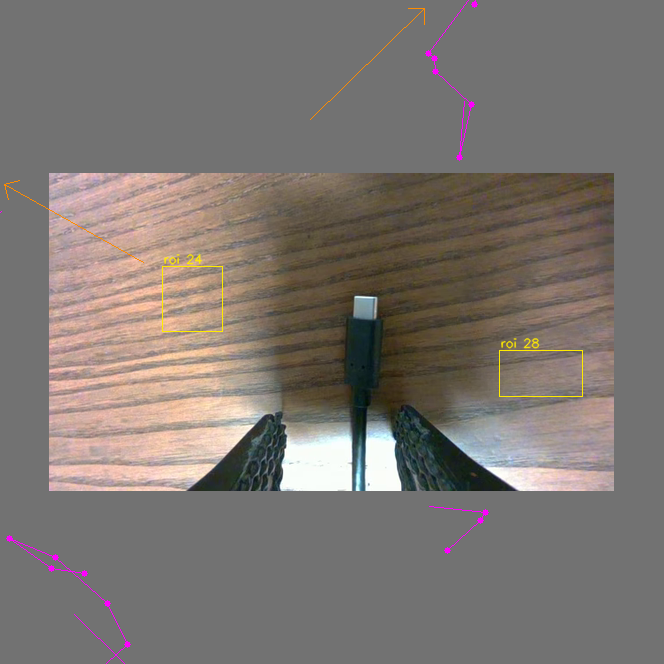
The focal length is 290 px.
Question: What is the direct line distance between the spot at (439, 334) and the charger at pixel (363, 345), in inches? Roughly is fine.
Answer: The distance is about 1 in.

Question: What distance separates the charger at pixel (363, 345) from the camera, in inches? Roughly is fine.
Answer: Maybe 4 in.

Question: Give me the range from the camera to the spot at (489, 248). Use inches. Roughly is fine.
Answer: The spot at (489, 248) sits about 3 in away.

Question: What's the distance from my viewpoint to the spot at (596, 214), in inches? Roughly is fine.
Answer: 3 in.

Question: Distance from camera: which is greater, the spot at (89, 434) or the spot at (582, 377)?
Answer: Looks like the spot at (89, 434).

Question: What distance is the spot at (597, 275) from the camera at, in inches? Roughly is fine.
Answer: Somewhere near 3 in.

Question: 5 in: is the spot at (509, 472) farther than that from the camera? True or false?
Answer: false

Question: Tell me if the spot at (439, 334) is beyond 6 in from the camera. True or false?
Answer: false

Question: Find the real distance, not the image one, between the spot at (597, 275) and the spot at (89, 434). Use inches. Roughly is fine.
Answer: Around 8 in.

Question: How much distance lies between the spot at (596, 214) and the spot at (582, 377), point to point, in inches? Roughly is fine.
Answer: About 2 in.

